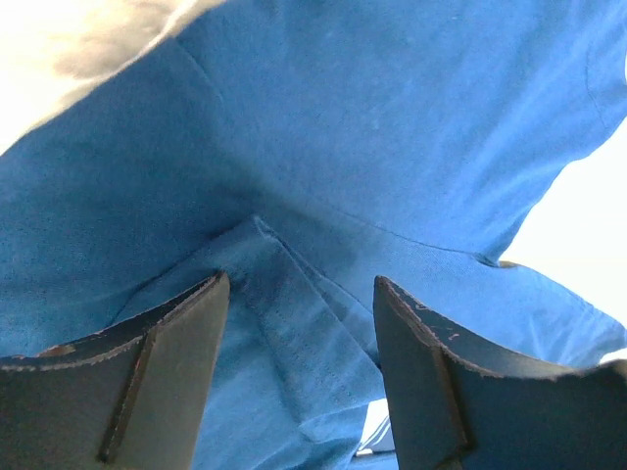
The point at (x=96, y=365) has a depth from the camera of 6.5 centimeters.
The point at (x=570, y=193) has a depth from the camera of 25.1 centimeters.
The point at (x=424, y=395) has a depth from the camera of 8.3 centimeters.
